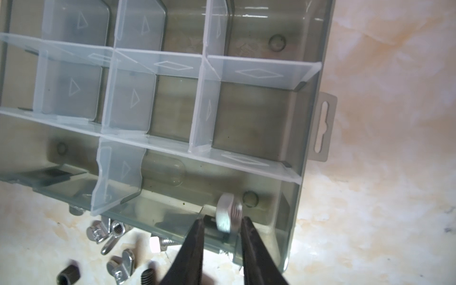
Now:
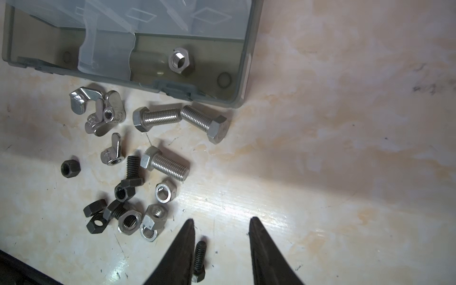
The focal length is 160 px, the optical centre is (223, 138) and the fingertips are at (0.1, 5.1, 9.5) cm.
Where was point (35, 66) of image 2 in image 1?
[30, 187]
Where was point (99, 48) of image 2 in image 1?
[112, 179]
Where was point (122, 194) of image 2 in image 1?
out of view
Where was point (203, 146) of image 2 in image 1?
[229, 265]
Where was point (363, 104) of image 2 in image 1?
[397, 239]
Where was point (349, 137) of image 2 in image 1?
[385, 271]
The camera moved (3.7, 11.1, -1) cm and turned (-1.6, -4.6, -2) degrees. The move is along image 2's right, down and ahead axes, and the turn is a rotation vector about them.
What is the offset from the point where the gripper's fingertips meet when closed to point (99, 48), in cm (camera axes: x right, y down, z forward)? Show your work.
Match in image 1: (112, 179)
Lens distortion: small
Corrected for the turn = (112, 179) rotated by (1.6, 4.6, 2) degrees = (129, 169)
Parallax in y = 169 - 48 = 121 px
Pixels from centre = 169 - 138 = 31 px
Depth = (focal length * move down - pixels from centre * move ahead) / parallax = (160 * 11.1 - 31 * (-1)) / 121 = (1776 - (-31)) / 121 = 1807 / 121 = 14.9 cm
Right of the camera: about -11.5 cm
Down from the camera: about -7.8 cm
Offset = (right, down, depth) - fingertips = (-11.5, -7.8, 14.9) - (0.1, 5.1, 9.5) = (-11.6, -12.9, 5.4) cm
Would closing now pinch that exact spot? no
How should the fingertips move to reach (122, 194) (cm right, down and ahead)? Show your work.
Match in image 1: out of view, so can't triangulate
Estimated depth: about 20.3 cm
Right of the camera: about -12.8 cm
Down from the camera: about 6.6 cm
Offset = (right, down, depth) - fingertips = (-12.8, 6.6, 20.3) - (0.1, 5.1, 9.5) = (-12.9, 1.5, 10.8) cm
Would closing now pinch that exact spot? no
